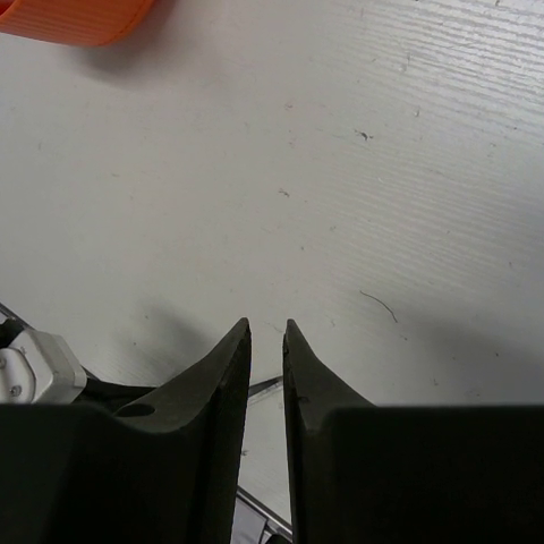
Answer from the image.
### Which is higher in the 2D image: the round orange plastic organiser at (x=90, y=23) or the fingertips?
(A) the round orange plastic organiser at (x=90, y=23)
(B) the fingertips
(A) the round orange plastic organiser at (x=90, y=23)

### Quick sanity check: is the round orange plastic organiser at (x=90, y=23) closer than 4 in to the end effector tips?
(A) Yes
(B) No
(B) No

